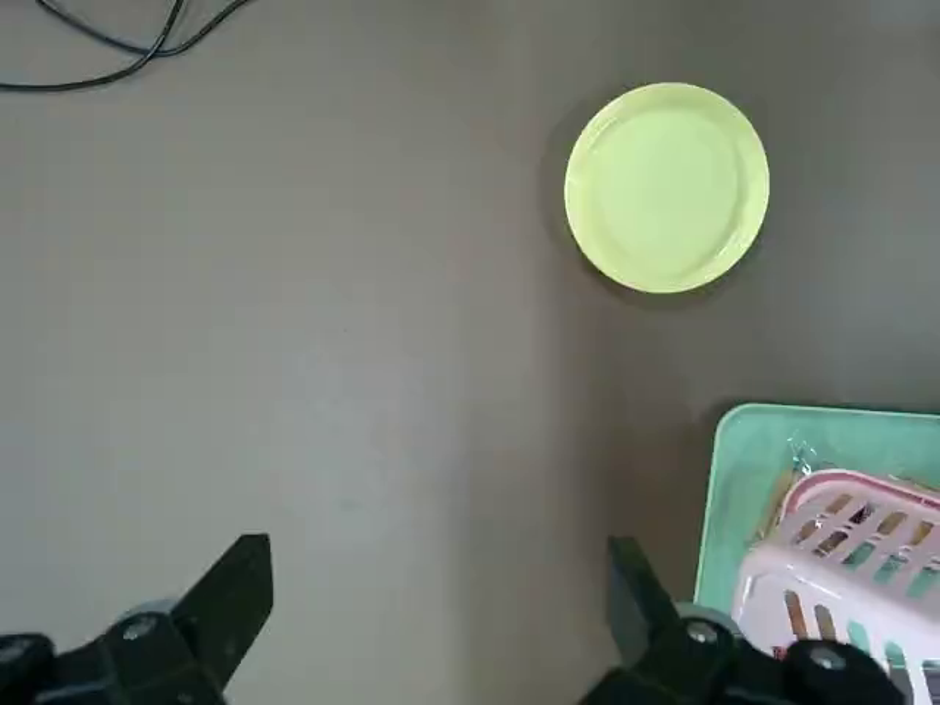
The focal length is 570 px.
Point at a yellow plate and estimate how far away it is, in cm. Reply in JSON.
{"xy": [669, 187], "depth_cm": 52.9}
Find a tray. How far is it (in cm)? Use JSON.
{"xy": [736, 483], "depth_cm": 56.3}
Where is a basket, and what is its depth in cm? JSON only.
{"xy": [845, 567], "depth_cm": 31.6}
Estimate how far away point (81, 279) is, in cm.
55.3
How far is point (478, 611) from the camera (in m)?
0.59
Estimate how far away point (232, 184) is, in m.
0.54
